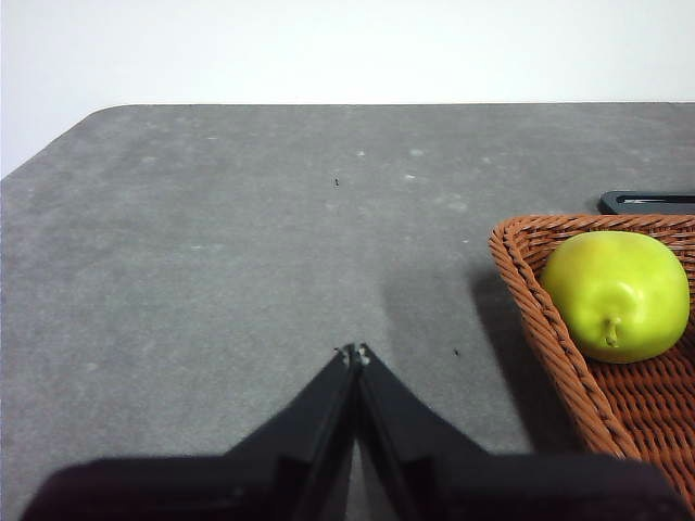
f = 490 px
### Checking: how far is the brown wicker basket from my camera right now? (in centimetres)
25.1

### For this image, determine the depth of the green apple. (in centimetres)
23.5

